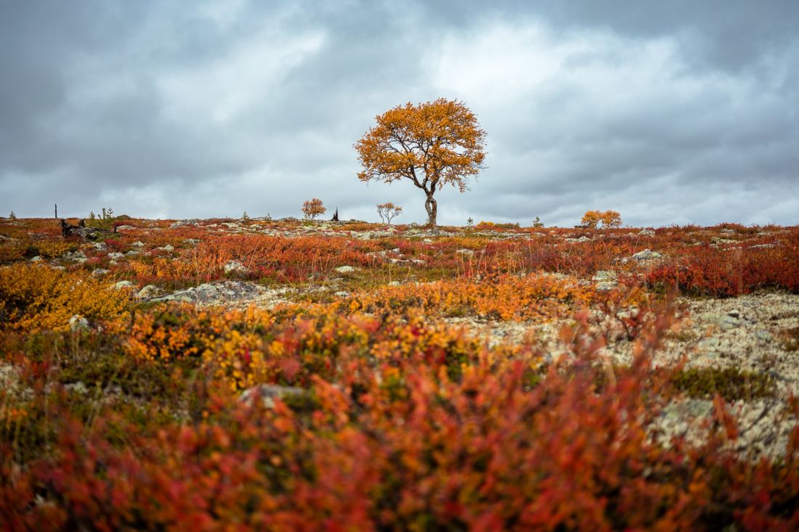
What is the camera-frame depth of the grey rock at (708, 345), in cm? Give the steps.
Edges: (697, 344), (720, 344)
True size across the line of sight ≈ 34.7 cm
Size in the image = 720 - 697 = 23 px
Focal length ≈ 370 px
Distance = focal length * true size / size in the image = 370 * 34.7 / 23 = 558.2 cm
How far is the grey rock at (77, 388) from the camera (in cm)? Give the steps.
Edges: (63, 384), (87, 391)
True size across the line of sight ≈ 31.1 cm
Size in the image = sqrt((87 - 63)^2 + (391 - 384)^2) = 25 px
Distance = focal length * true size / size in the image = 370 * 31.1 / 25 = 460.3 cm
